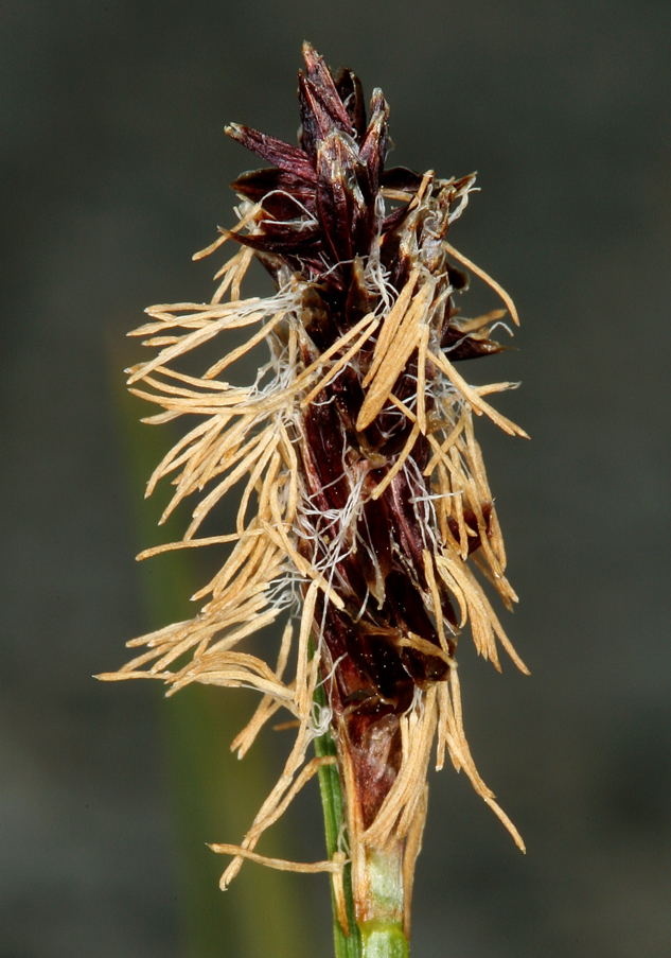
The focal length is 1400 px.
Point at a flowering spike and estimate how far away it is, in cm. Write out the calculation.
Pixel: (339, 476)
Opposite edges: (314, 50), (365, 935)
Apparent size = √((365 − 314)² + (935 − 50)²) = 886 px
Physical size ≈ 1.7 cm
Distance from the camera = focal length × physical size / apparent size = 1400 × 1.7 / 886 = 2.7 cm
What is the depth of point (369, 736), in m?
0.028
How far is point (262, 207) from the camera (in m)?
0.027
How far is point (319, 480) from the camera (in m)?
0.027
